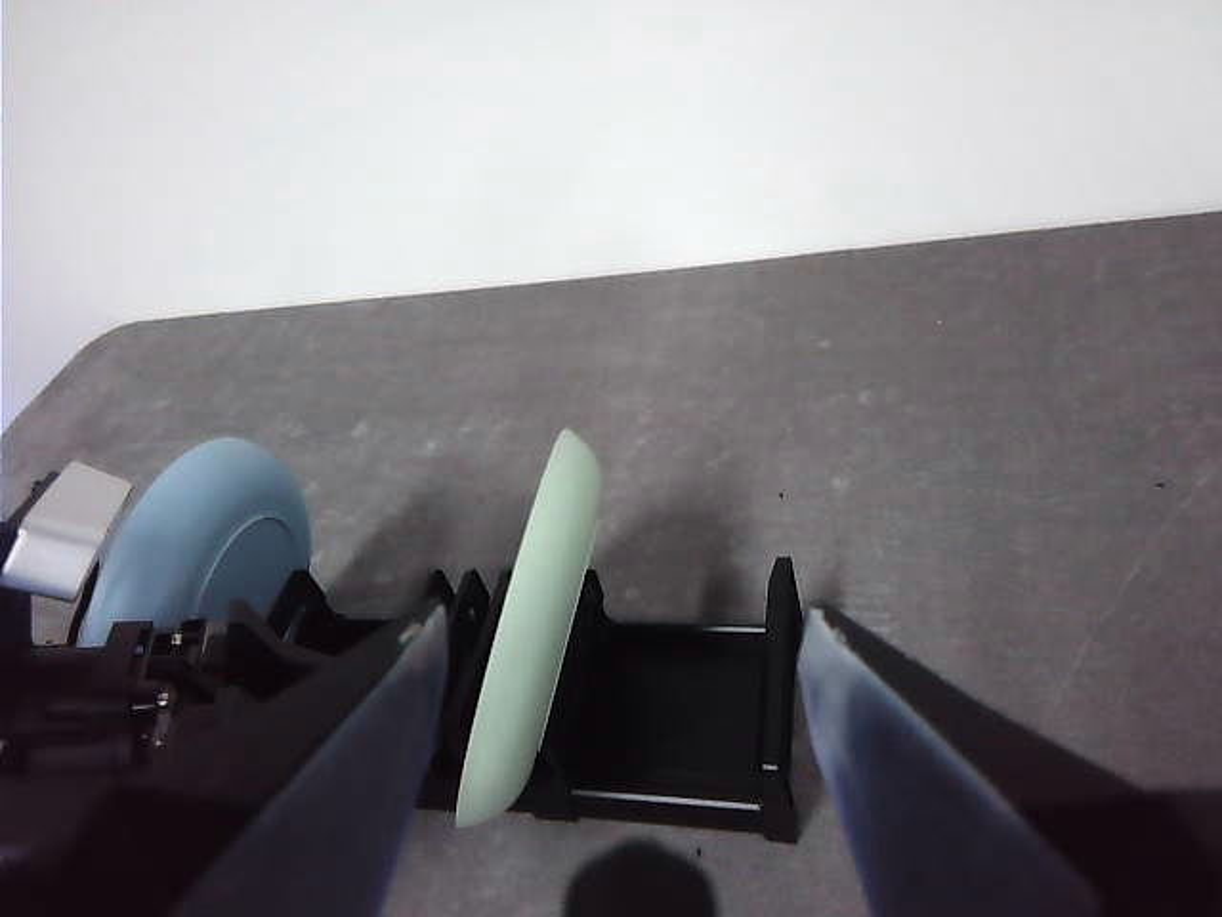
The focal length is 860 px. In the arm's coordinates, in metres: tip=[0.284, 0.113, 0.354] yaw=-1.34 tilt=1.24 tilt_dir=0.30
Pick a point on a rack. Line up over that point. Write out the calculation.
Rack: pixel (688, 707)
Spot straight below the gripper: below the picture
Gap right in the picture ~ 0.010 m
Gap up in the picture ~ -0.020 m (measured in the arm's xy plane; from this camera angle, the point appears above the landing spot)
Picture right, in the arm's axes = (cos(yaw), sin(yaw)) = (cos(-1.34), sin(-1.34)) = (0.229, -0.973)
Picture up, in the arm's axes = (-sin(yaw), cos(yaw)) = (0.973, 0.229)
Move = gap right * picture right + gap up * picture up = 0.010 * (0.229, -0.973) + (-0.020) * (0.973, 0.229) = (-0.017, -0.014) m
Goal = tip + move = (0.284, 0.113) + (-0.017, -0.014) = (0.267, 0.099) m
Length of the move = sqrt((-0.017)**2 + (-0.014)**2) = 0.022 m
Lined up to begin with (within 0.02 m)? 0.022 >= 0.02, so no
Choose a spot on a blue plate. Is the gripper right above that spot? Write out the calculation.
Blue plate: pixel (189, 526)
Spot straight below the gripper: below the picture
Gap right in the picture ~ -0.248 m
Gap up in the picture ~ 0.226 m
Picture right, in the arm's axes = (cos(yaw), sin(yaw)) = (cos(-1.34), sin(-1.34)) = (0.229, -0.973)
Picture up, in the arm's axes = (-sin(yaw), cos(yaw)) = (0.973, 0.229)
Move = gap right * picture right + gap up * picture up = -0.248 * (0.229, -0.973) + 0.226 * (0.973, 0.229) = (0.163, 0.293) m
Goal = tip + move = (0.284, 0.113) + (0.163, 0.293) = (0.447, 0.406) m
Length of the move = sqrt(0.163**2 + 0.293**2) = 0.335 m
Lined up (within 0.02 m)? 0.335 >= 0.02, so no
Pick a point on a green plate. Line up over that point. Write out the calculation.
Green plate: pixel (526, 614)
Spot straight below the gripper: below the picture
Gap right in the picture ~ -0.071 m
Gap up in the picture ~ 0.146 m
Picture right, in the arm's axes = (cos(yaw), sin(yaw)) = (cos(-1.34), sin(-1.34)) = (0.229, -0.973)
Picture up, in the arm's axes = (-sin(yaw), cos(yaw)) = (0.973, 0.229)
Move = gap right * picture right + gap up * picture up = -0.071 * (0.229, -0.973) + 0.146 * (0.973, 0.229) = (0.126, 0.103) m
Goal = tip + move = (0.284, 0.113) + (0.126, 0.103) = (0.410, 0.216) m
Length of the move = sqrt(0.126**2 + 0.103**2) = 0.163 m
Lined up to begin with (within 0.02 m)? 0.163 >= 0.02, so no
